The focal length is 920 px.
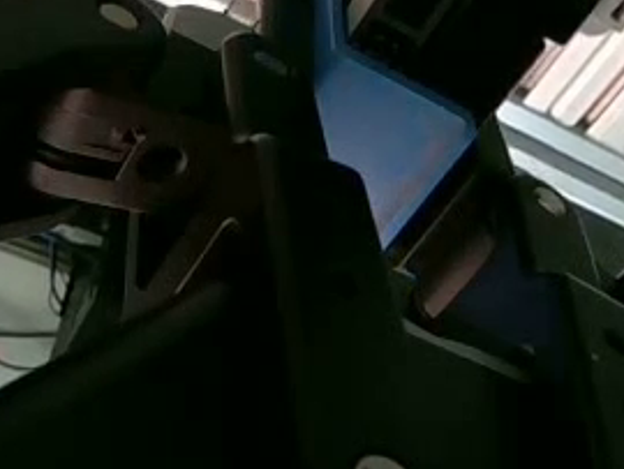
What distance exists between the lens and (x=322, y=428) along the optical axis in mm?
70

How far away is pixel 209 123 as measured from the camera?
11.1 centimetres

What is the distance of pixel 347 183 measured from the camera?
0.318ft

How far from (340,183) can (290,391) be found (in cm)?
3.0

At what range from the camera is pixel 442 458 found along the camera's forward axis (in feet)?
0.25

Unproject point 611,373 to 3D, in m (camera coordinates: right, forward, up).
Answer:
(0.029, 0.092, -0.013)

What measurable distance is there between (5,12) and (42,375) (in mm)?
45

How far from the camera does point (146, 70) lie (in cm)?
10.7

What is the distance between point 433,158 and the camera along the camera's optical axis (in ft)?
0.44

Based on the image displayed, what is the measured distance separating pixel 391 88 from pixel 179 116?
0.108ft

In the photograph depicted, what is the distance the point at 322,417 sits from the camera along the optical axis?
7.1 cm

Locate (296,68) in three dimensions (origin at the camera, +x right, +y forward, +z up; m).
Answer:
(-0.002, 0.120, 0.022)

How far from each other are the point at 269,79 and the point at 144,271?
1.08 inches

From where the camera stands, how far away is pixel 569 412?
8.9cm

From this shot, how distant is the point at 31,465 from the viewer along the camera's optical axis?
0.209 ft

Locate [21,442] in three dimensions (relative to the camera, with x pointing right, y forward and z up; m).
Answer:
(-0.020, 0.065, -0.014)
